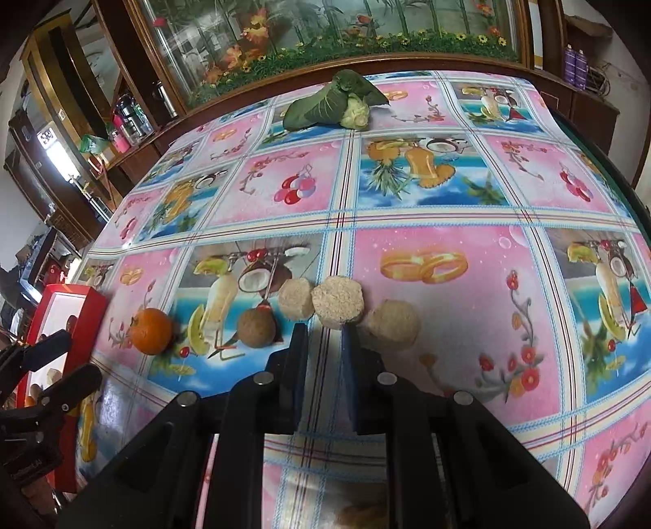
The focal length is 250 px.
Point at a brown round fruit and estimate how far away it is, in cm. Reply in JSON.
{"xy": [256, 328], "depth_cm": 12.7}
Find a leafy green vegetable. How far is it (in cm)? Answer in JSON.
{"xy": [334, 103], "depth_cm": 25.3}
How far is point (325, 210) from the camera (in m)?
0.192
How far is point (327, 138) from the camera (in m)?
0.274
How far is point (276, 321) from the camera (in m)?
0.146
